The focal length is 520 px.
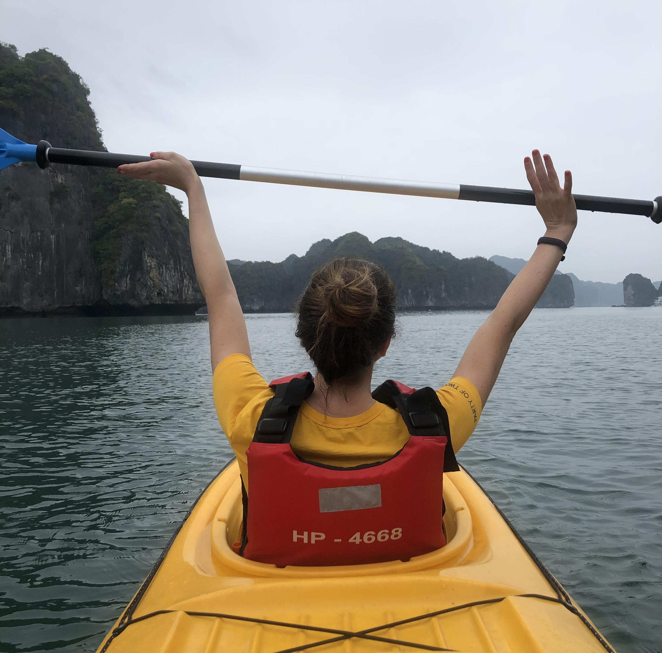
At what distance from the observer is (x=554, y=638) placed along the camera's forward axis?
1382mm

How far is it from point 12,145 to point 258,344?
23.7 metres

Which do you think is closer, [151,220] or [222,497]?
[222,497]

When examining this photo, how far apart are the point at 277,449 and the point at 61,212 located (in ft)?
194

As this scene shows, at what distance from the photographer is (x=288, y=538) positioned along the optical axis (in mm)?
1488

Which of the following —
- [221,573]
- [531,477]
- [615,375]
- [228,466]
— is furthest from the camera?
[615,375]

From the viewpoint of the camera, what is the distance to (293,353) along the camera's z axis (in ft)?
68.1

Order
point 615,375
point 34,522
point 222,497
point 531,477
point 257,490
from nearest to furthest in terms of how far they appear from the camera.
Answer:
point 257,490
point 222,497
point 34,522
point 531,477
point 615,375

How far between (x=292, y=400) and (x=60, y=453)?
6182mm

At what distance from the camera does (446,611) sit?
4.74 ft

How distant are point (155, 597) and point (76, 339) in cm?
2469

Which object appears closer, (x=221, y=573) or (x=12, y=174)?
(x=221, y=573)

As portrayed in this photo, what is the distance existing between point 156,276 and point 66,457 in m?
56.8

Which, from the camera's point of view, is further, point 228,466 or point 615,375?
point 615,375

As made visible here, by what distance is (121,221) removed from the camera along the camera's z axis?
192ft

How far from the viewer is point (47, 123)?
52.9 m

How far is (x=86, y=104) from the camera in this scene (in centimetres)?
5859

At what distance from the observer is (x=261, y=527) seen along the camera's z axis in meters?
1.48

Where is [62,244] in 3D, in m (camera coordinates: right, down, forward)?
(-27.40, -8.38, 52.69)

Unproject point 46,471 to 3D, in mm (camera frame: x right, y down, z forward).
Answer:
(-3184, 1630, 5773)

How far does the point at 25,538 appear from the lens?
413 centimetres

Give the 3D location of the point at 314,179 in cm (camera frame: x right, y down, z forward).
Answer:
(-7, -62, 215)

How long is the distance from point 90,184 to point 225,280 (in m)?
64.7
